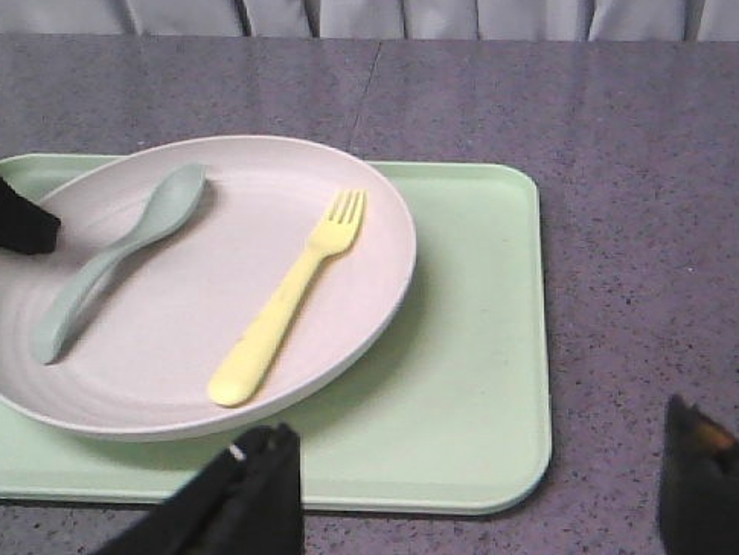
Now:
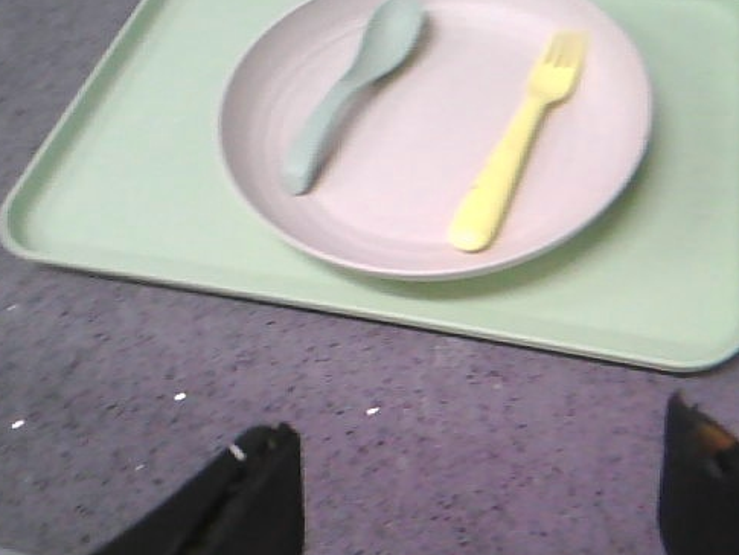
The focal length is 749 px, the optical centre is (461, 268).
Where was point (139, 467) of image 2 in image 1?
out of view
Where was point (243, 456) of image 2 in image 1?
on the gripper
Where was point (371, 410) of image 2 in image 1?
out of view
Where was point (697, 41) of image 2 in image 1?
[490, 214]
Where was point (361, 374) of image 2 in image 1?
out of view
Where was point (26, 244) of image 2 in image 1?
out of view
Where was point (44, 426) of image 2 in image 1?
out of view
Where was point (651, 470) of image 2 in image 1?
out of view
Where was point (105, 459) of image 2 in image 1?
out of view
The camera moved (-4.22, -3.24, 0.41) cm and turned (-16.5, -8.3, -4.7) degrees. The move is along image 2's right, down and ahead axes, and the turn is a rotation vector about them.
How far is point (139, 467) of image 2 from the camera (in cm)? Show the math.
In image 1: out of view, so can't triangulate
Depth by eye ≈ 32.3 cm
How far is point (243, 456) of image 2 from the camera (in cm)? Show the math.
In image 1: it moves with the camera, so can't triangulate
Depth by eye ≈ 10.0 cm
